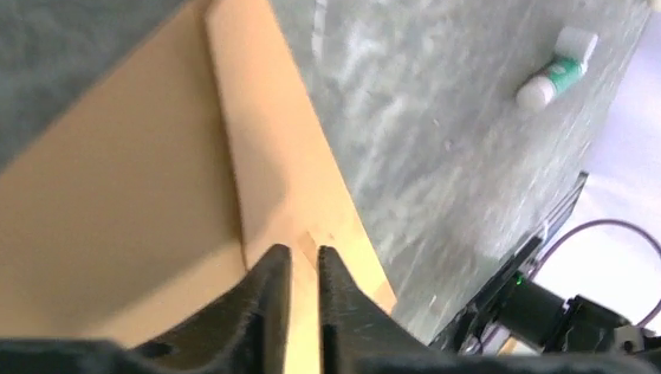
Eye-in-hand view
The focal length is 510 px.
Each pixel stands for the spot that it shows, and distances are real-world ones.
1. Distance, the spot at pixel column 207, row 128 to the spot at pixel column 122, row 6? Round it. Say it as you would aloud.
four centimetres
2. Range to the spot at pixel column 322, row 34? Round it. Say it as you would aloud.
fifteen centimetres
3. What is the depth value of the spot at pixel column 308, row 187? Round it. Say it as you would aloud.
seventeen centimetres
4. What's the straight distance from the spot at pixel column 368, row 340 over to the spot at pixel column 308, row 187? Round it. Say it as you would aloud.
nine centimetres
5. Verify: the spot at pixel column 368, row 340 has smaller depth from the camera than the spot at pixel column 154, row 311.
yes
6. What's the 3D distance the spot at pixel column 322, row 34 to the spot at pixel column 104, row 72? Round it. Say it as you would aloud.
seven centimetres
